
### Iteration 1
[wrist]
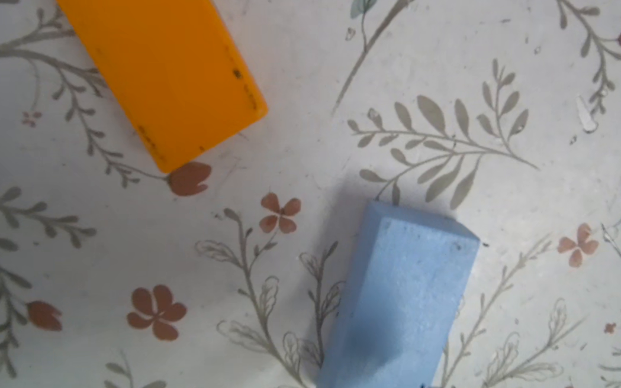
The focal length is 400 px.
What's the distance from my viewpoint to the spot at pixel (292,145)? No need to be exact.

11 cm

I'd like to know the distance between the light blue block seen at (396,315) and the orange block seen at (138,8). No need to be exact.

9 cm


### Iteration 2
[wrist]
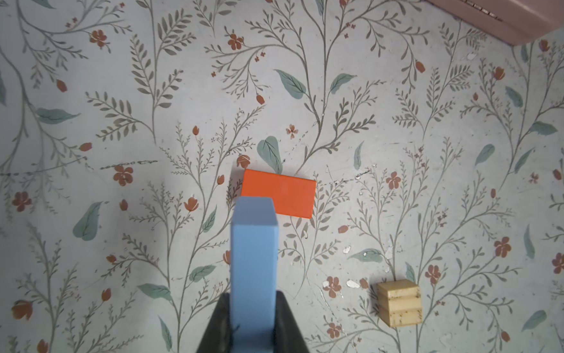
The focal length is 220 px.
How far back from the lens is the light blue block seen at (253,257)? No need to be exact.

6 cm


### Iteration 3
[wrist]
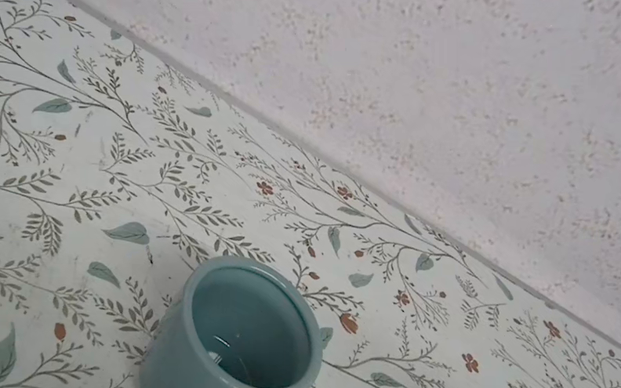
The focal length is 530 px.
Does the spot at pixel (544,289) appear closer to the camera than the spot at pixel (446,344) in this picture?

No

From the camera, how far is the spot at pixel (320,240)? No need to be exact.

45 cm


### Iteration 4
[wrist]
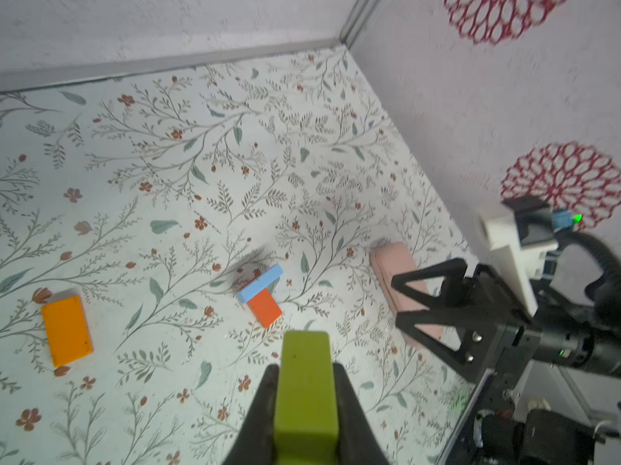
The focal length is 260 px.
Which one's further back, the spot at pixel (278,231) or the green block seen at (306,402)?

The spot at pixel (278,231)

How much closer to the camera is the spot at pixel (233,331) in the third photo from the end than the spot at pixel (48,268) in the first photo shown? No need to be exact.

5 cm


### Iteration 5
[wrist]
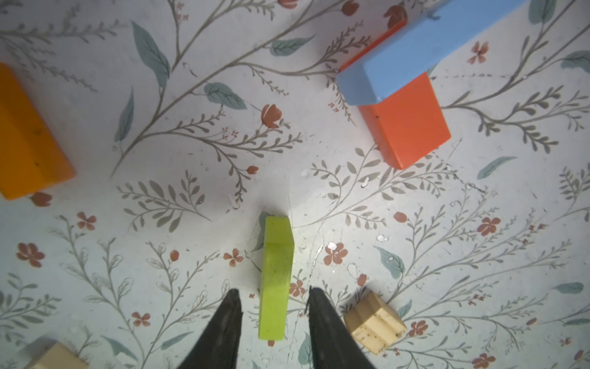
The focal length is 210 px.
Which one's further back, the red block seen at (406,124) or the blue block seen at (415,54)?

The red block

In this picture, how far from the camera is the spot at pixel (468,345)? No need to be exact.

17 cm

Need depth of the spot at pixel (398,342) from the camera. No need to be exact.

16 cm


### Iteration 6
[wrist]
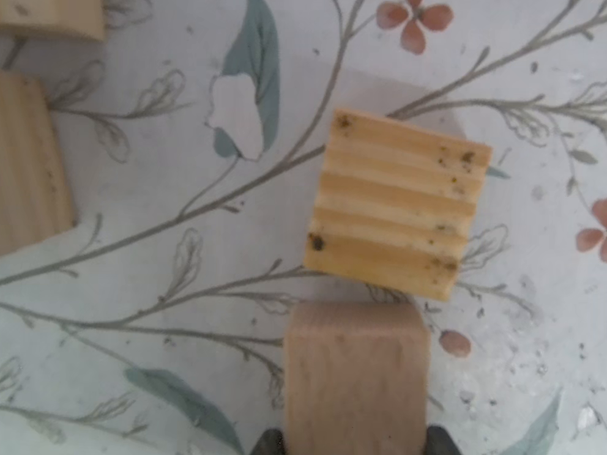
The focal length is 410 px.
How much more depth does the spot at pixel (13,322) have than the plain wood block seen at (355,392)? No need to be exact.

2 cm

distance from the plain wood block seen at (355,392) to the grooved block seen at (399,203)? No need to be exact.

4 cm

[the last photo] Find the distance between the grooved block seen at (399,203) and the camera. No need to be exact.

7 cm

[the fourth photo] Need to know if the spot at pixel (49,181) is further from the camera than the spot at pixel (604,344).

Yes

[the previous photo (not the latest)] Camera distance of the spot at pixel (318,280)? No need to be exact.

15 cm

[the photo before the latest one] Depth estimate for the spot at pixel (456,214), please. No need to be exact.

14 cm

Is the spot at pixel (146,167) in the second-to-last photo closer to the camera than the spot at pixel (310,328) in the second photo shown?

Yes

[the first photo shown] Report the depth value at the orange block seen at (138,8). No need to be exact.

9 cm

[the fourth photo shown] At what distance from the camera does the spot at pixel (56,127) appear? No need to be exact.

32 cm

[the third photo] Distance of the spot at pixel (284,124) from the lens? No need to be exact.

57 cm

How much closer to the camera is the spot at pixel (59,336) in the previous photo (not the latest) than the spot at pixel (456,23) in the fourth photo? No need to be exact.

36 cm

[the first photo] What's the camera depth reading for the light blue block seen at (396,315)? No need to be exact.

11 cm

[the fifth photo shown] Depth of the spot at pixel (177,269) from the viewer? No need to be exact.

14 cm

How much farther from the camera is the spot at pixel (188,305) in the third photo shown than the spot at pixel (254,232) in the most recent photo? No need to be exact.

14 cm

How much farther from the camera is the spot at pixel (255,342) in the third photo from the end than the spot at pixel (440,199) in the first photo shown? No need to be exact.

23 cm

